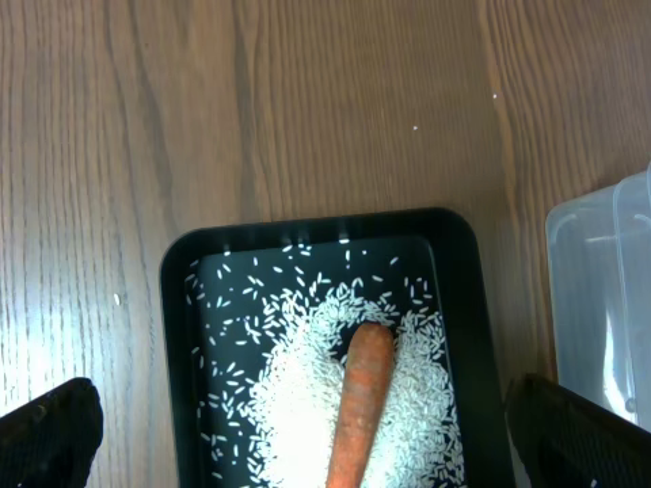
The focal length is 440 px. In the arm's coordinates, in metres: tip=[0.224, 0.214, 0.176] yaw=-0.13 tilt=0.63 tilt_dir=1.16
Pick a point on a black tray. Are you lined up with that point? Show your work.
Black tray: at (426, 236)
Going straight down, the gripper lands at: (239, 340)
Offset right in the picture ≈ 0.124 m
Offset up in the picture ≈ 0.070 m
Picture right, in the arm's axes = (cos(yaw), sin(yaw)) = (cos(-0.13), sin(-0.13)) = (0.992, -0.130)
Picture up, in the arm's axes = (-sin(yaw), cos(yaw)) = (0.130, 0.992)
Move = offset right × picture right + offset up × picture up = 0.124 × (0.992, -0.130) + 0.070 × (0.130, 0.992) = (0.132, 0.053) m
New position = tip + move = (0.224, 0.214) + (0.132, 0.053) = (0.356, 0.267) m
Length of the move = √(0.132² + 0.053²) = 0.142 m
Lined up (within 0.02 m)? 0.142 ≥ 0.02, so no
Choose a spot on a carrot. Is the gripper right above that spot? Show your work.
Carrot: at (372, 344)
Going straight down, the gripper lands at: (239, 340)
Offset right in the picture ≈ 0.078 m
Offset up in the picture ≈ -0.001 m
Picture right, in the arm's axes = (cos(yaw), sin(yaw)) = (cos(-0.13), sin(-0.13)) = (0.992, -0.130)
Picture up, in the arm's axes = (-sin(yaw), cos(yaw)) = (0.130, 0.992)
Move = offset right × picture right + offset up × picture up = 0.078 × (0.992, -0.130) + (-0.001) × (0.130, 0.992) = (0.077, -0.011) m
New position = tip + move = (0.224, 0.214) + (0.077, -0.011) = (0.301, 0.203) m
Length of the move = √(0.077² + (-0.011)²) = 0.078 m
Lined up (within 0.02 m)? 0.078 ≥ 0.02, so no
